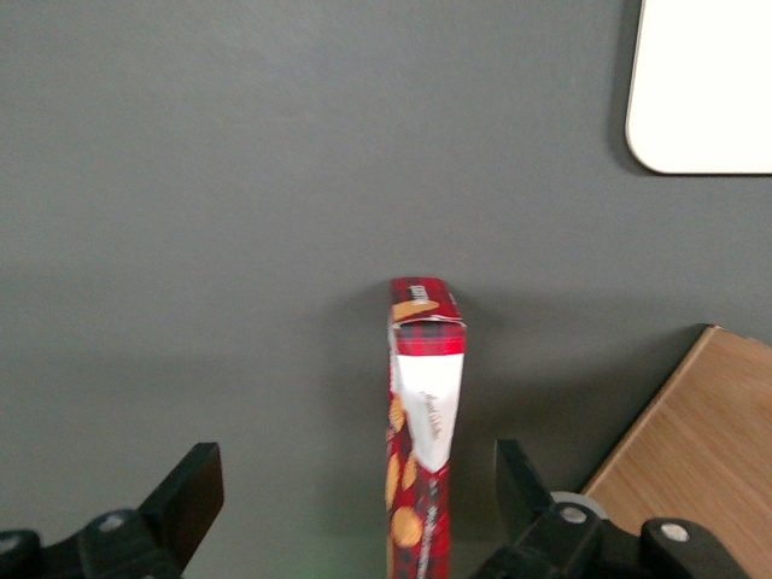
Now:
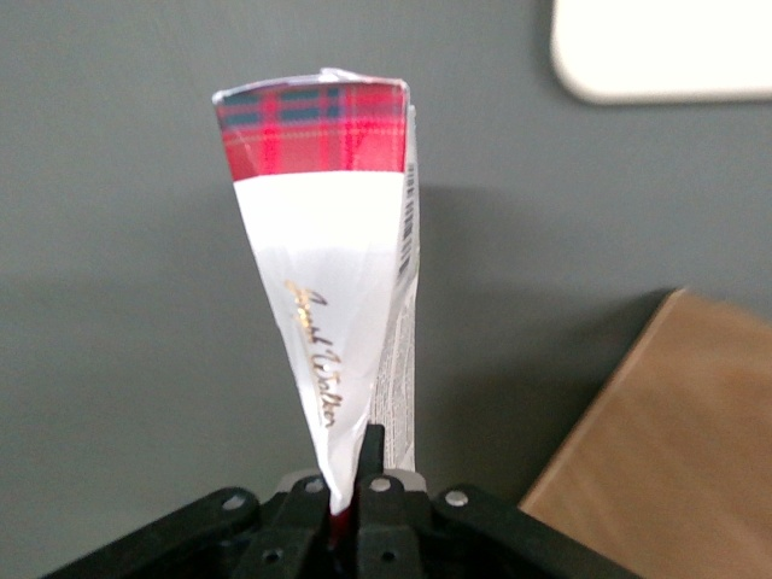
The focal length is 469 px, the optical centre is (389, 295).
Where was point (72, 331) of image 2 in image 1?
[202, 346]
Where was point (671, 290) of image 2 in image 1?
[707, 326]
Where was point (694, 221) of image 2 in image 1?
[729, 271]
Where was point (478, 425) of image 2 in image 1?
[540, 433]
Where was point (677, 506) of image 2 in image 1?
[722, 501]
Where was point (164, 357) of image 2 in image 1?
[279, 371]
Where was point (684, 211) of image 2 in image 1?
[721, 263]
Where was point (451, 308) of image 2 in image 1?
[526, 335]
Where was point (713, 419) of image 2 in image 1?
[751, 434]
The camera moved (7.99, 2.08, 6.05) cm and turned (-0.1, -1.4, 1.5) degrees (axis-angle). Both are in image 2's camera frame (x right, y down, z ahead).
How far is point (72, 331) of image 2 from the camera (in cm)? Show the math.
Same point in image 1: (202, 346)
Lens distortion: small
Corrected for the turn = (202, 346) rotated by (0.1, 1.4, -1.5) degrees = (217, 349)
Parallax in x = 217 - 72 = 145 px
Pixels from centre = 217 - 389 = -172 px
Depth = (focal length · move right - pixels from centre · move ahead) / parallax = (469 · 7.99 - (-172) · 6.05) / 145 = (3747.31 - (-1040.6)) / 145 = 4787.91 / 145 = 33.0 cm
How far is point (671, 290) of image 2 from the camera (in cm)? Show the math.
Same point in image 1: (707, 326)
Lens distortion: small
Corrected for the turn = (707, 326) rotated by (0.1, 1.4, -1.5) degrees = (725, 317)
Parallax in x = 725 - 671 = 54 px
Pixels from centre = 725 - 389 = 336 px
Depth = (focal length · move right - pixels from centre · move ahead) / parallax = (469 · 7.99 - 336 · 6.05) / 54 = (3747.31 - 2032.8) / 54 = 1714.51 / 54 = 31.8 cm
